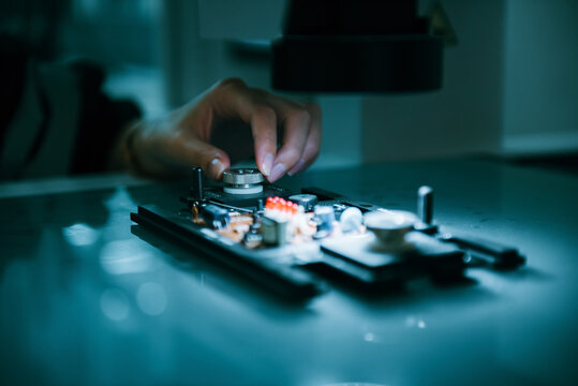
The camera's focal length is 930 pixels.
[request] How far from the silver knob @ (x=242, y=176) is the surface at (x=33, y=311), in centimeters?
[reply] 20.5 centimeters
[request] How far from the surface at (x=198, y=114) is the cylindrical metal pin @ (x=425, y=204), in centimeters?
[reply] 30.3 centimeters
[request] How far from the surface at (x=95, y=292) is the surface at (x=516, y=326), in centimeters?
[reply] 24.4 centimeters
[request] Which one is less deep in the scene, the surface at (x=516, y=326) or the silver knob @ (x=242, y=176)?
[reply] The surface at (x=516, y=326)
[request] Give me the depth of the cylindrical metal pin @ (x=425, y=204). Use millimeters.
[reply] 611 millimeters
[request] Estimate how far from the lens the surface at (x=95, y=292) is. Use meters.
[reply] 0.550 meters
